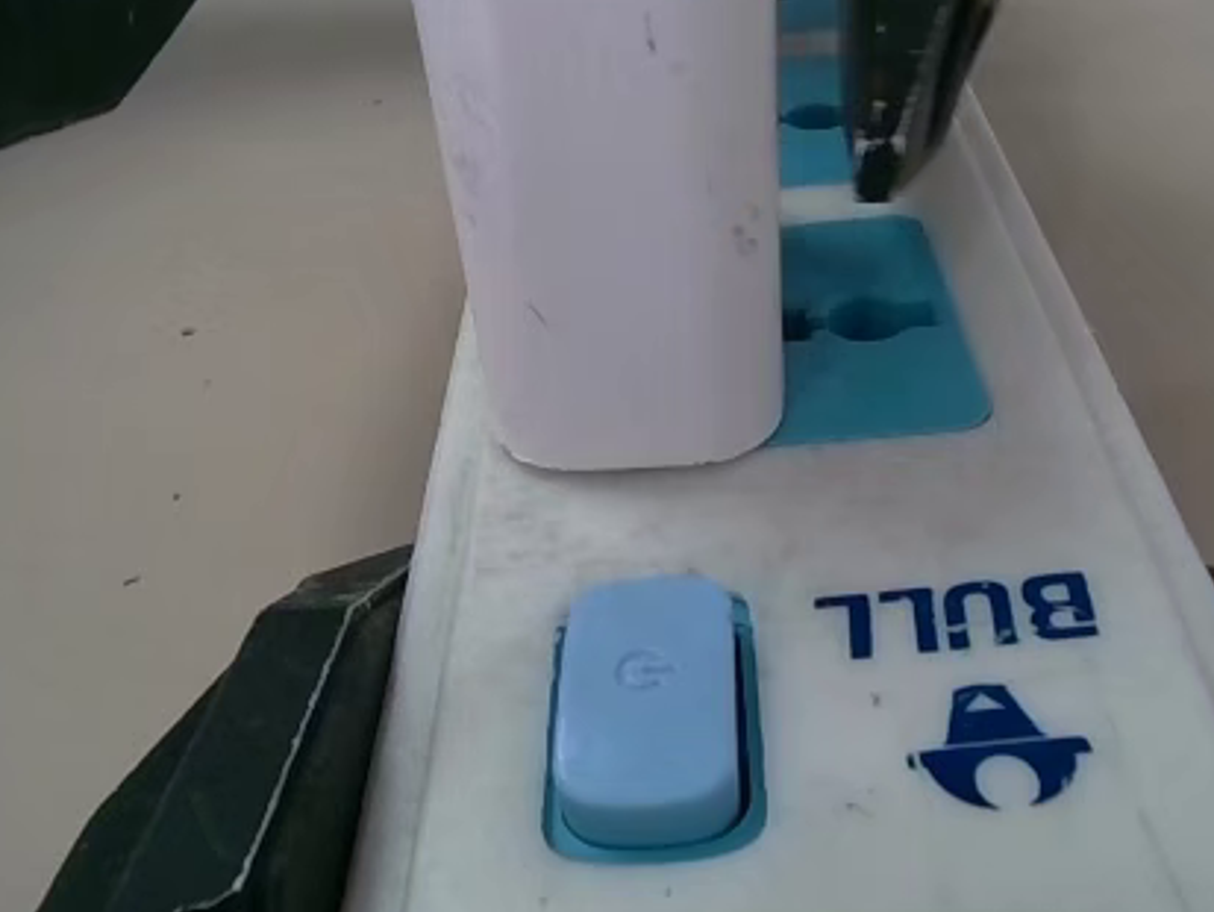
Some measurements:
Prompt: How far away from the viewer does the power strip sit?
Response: 6.5 centimetres

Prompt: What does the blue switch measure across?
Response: 1.1 centimetres

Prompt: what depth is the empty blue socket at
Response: 10.6 centimetres

